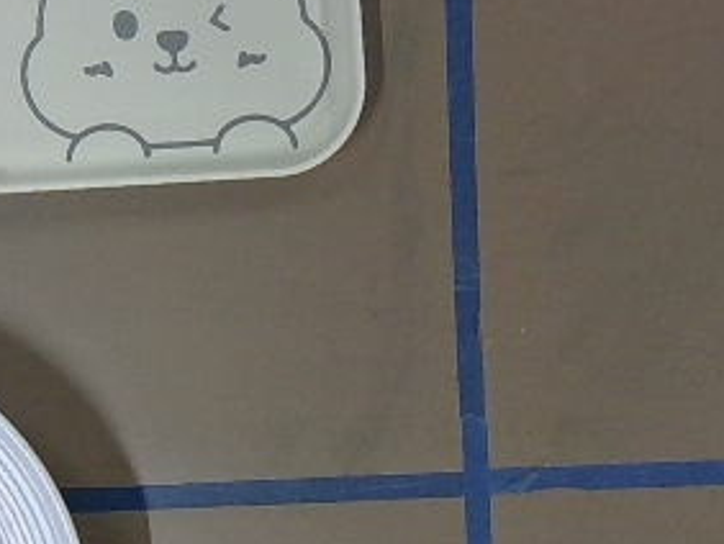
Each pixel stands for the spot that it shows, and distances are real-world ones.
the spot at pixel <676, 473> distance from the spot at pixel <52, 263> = 257 millimeters
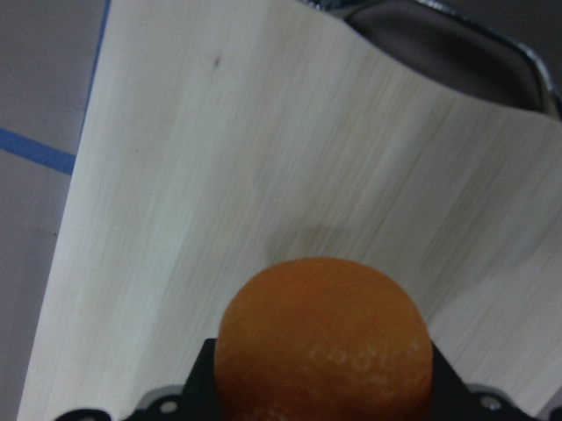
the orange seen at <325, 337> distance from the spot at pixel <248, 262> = 74 millimeters
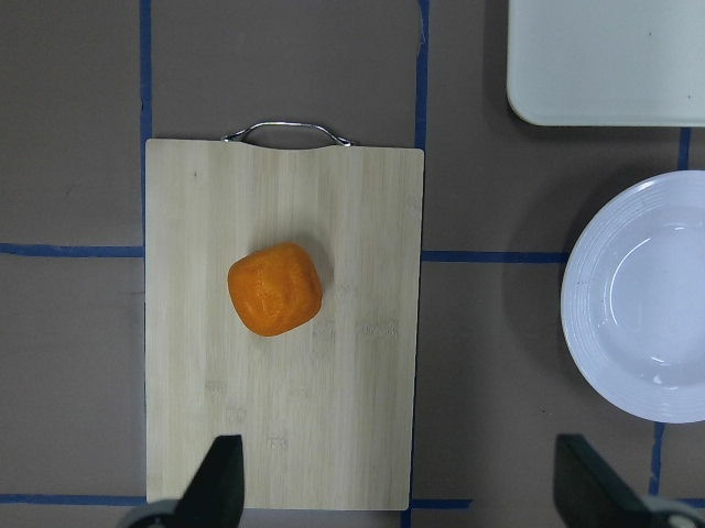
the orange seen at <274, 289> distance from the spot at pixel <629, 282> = 321 millimeters
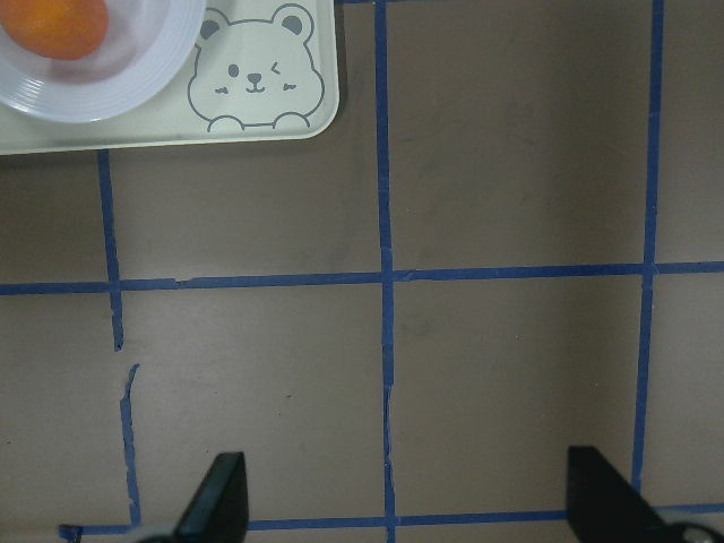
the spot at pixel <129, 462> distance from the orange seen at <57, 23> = 381 millimeters
